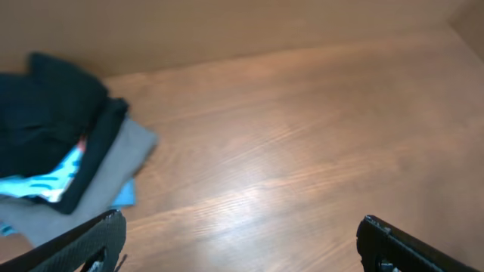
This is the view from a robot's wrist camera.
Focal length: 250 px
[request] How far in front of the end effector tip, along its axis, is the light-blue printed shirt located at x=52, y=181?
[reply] Approximately 25.2 centimetres.
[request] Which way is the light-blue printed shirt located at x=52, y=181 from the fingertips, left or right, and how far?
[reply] 31.0 centimetres to the left, roughly.
